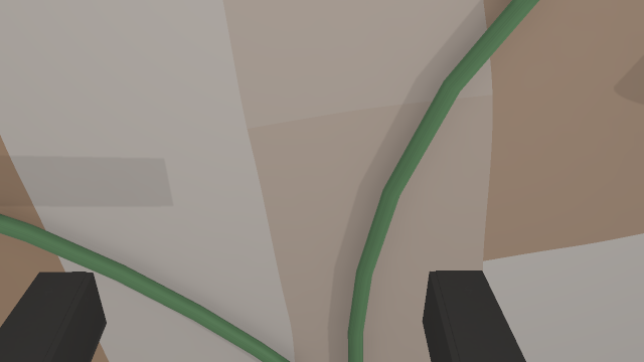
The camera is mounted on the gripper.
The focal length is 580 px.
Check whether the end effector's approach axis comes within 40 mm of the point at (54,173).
No.
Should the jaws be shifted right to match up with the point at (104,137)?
No.
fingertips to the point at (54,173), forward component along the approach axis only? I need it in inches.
~1.5 in.
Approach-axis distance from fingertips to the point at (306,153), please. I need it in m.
~0.041 m.
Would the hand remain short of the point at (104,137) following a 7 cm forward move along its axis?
No.
